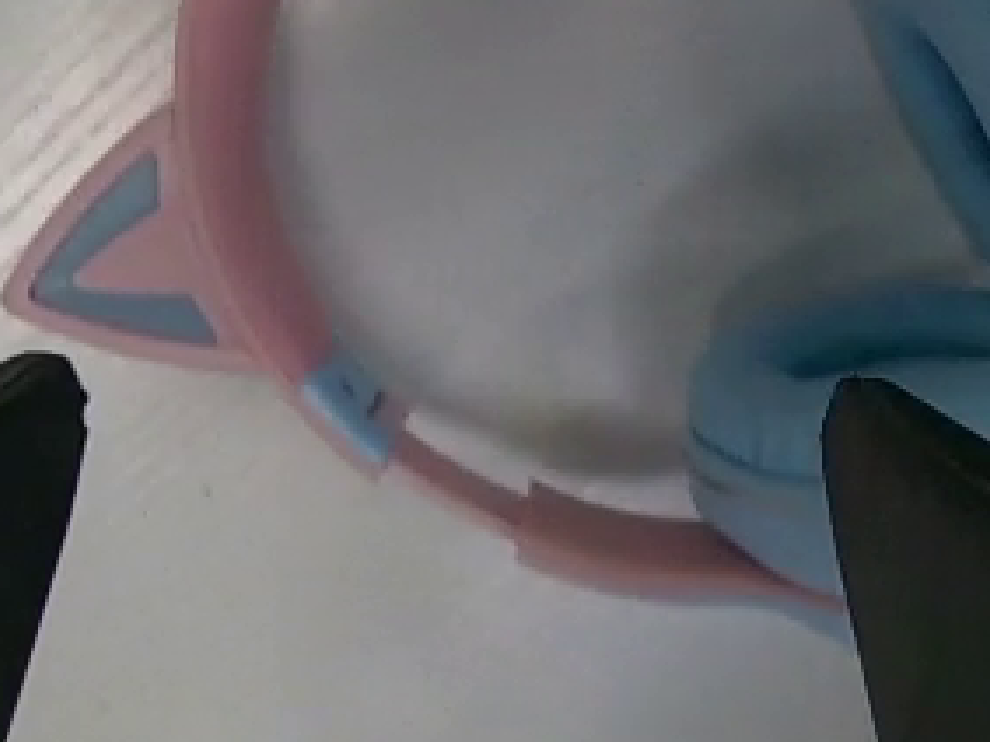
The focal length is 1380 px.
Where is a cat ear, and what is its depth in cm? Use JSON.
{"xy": [117, 274], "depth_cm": 25.8}
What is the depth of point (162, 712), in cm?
30.3
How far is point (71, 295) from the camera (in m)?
0.259
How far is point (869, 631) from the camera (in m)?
0.132
